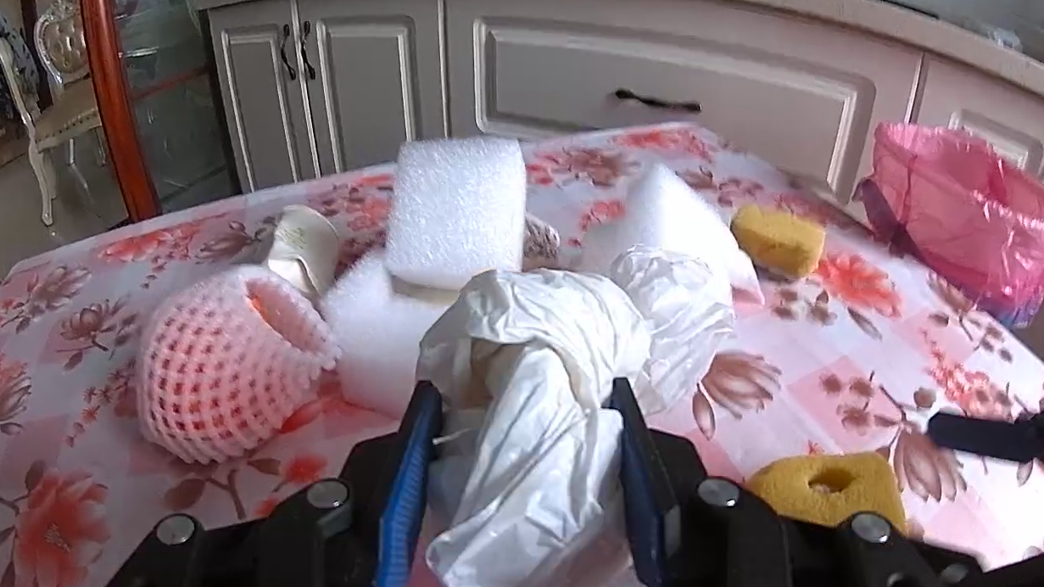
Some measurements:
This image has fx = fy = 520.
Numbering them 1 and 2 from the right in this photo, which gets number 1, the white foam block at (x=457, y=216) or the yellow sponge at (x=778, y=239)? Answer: the yellow sponge
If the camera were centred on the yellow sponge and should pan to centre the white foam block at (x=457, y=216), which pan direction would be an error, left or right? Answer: right
